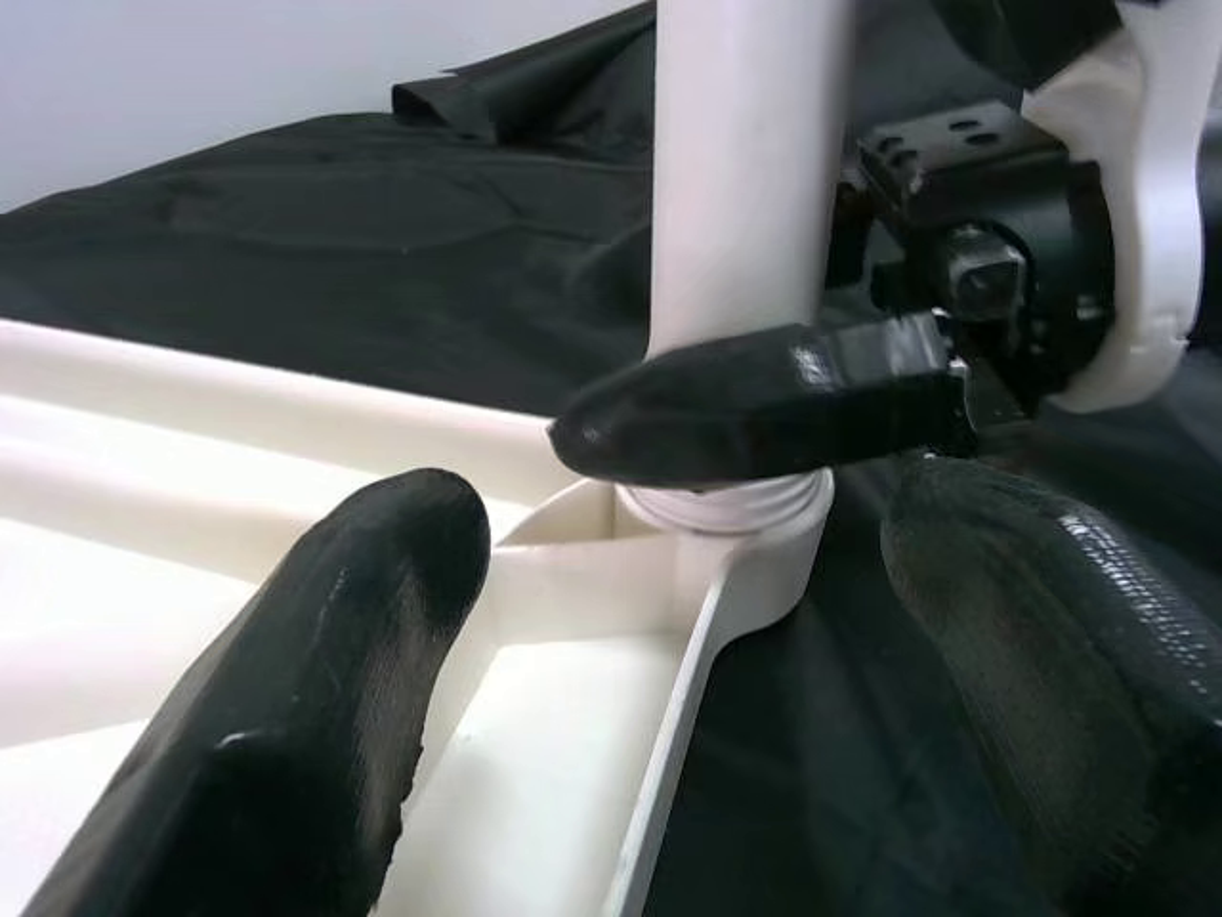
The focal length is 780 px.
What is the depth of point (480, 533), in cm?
10.0
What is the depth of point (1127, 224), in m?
0.128
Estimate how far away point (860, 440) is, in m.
0.133
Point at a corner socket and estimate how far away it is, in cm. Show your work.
Location: (716, 514)
Endpoints: (632, 515), (827, 500)
Size in pixels = sqrt((827 - 632)^2 + (515 - 500)^2) = 196 px
Actual size ≈ 4.8 cm
Distance from the camera = focal length * actual size / size in pixels = 780 * 4.8 / 196 = 19.1 cm
